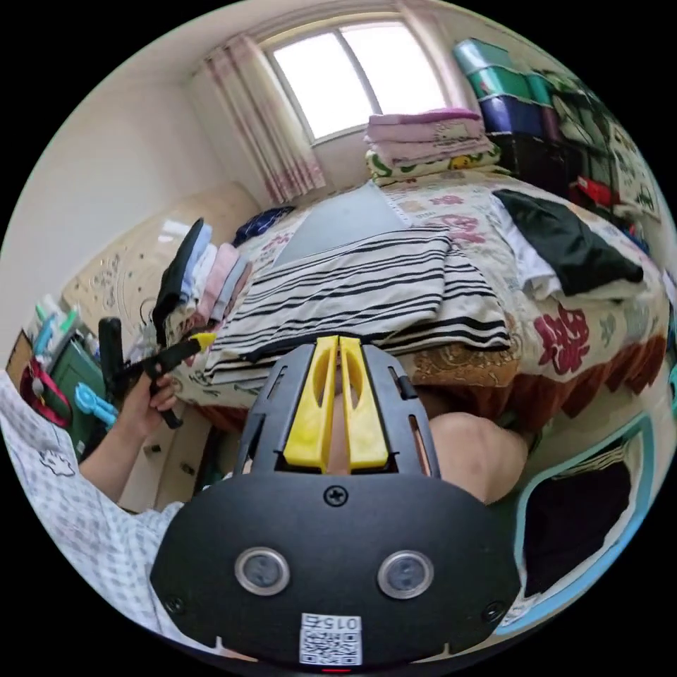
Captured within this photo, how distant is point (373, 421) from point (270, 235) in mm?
1463

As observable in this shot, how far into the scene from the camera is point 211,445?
2.560 ft

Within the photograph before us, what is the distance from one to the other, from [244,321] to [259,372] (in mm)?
184

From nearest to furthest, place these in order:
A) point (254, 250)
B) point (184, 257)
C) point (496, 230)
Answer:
point (496, 230) → point (184, 257) → point (254, 250)

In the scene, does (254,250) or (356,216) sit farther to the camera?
(254,250)

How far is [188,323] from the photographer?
538 millimetres

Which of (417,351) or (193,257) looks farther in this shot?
(193,257)

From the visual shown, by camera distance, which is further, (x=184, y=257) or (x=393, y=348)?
(x=184, y=257)

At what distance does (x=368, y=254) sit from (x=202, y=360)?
0.518 m

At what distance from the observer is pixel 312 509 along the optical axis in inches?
1.61

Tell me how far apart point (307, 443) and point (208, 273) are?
0.733 metres

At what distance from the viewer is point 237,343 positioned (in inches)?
16.12

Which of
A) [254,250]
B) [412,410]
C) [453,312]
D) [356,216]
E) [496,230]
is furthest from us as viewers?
[254,250]

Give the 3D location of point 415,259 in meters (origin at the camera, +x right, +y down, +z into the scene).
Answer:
(0.159, -0.167, 0.354)

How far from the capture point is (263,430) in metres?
0.067

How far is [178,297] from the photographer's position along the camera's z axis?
435 millimetres

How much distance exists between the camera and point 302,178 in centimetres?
159.3

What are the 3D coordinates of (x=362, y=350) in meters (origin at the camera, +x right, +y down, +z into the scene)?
(0.015, 0.004, 0.105)

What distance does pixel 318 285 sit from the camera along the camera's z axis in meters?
0.420

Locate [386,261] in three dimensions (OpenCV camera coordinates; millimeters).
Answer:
(107, -172, 386)

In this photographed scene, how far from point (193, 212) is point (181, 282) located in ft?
4.919

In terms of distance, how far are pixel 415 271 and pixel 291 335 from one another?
0.250 m

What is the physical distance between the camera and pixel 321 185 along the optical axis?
5.351 feet
